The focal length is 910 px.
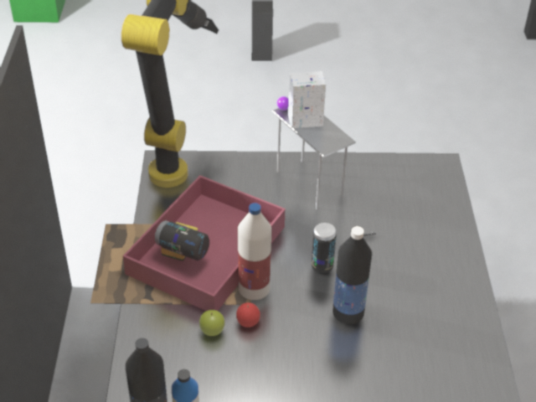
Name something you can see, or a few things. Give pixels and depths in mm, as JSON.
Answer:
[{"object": "jar", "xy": [182, 239], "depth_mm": 2537}]

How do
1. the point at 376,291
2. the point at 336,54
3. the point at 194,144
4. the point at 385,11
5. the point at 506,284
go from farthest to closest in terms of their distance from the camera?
the point at 385,11, the point at 336,54, the point at 194,144, the point at 506,284, the point at 376,291

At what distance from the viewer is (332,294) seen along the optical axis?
2558 millimetres

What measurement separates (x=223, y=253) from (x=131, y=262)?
0.910 feet

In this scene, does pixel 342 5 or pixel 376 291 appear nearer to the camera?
pixel 376 291

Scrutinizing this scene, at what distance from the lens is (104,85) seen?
4.458 meters

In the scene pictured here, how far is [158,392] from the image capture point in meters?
2.097

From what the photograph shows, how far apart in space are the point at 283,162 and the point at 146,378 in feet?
3.667

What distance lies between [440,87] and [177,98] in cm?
128.7

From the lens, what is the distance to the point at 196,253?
2527mm

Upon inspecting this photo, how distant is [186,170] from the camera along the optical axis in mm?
2893

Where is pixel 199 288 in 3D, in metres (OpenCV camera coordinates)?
(-0.184, 0.236, 2.462)

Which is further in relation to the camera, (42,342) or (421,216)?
(42,342)

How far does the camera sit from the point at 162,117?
8.854 ft

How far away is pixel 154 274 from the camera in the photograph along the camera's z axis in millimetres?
2523

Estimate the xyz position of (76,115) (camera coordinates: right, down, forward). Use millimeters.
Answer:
(-897, -398, 4275)

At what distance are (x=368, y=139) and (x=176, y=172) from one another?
1509 millimetres

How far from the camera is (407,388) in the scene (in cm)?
232.5
